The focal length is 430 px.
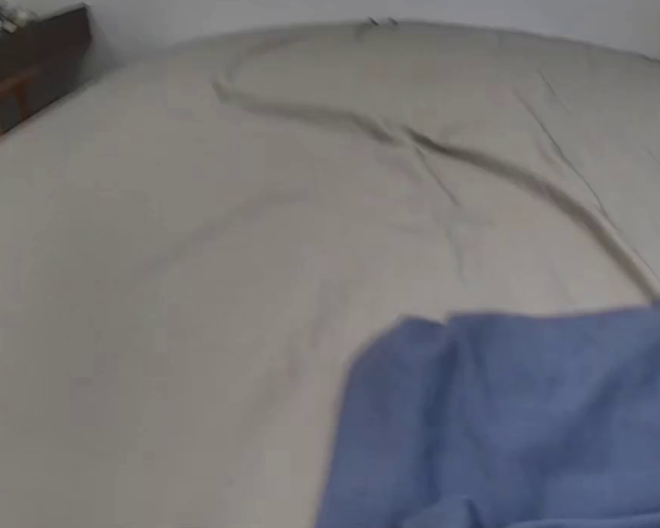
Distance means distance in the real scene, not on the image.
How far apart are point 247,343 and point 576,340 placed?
0.17 metres

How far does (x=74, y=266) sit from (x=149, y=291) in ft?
0.29

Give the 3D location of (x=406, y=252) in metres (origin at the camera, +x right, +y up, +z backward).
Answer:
(0.046, 0.007, -0.262)

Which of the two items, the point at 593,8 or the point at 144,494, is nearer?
the point at 144,494

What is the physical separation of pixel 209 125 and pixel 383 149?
0.23 meters

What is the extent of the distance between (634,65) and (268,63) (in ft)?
3.22

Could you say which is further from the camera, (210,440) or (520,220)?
(520,220)

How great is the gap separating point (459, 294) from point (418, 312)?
0.03 meters

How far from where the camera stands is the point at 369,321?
0.22 meters

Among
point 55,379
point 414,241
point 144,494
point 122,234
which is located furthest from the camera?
point 122,234

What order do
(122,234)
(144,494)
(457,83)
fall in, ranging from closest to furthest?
(144,494) → (122,234) → (457,83)

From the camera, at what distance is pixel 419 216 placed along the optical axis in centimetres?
29.4

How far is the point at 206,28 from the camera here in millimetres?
1278

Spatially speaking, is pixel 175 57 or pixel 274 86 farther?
pixel 175 57

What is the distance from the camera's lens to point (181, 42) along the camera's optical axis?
130.7cm

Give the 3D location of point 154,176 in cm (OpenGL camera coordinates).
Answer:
(-17.1, 8.7, -40.5)

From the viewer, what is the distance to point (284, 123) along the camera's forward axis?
1.571 ft

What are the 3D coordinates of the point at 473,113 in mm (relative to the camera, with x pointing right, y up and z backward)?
(159, 182, -479)

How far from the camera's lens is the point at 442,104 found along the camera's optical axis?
510 millimetres

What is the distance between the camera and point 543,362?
0.18m

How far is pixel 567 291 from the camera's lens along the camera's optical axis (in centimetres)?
22.0

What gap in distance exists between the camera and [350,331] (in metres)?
0.21

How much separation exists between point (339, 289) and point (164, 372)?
0.339ft
